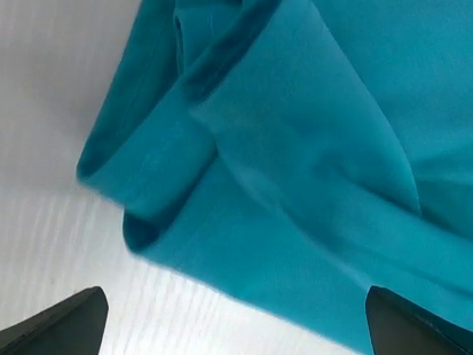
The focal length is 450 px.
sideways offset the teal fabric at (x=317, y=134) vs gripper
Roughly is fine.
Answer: 3 centimeters to the right
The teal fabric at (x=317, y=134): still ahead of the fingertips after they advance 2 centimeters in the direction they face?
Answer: yes
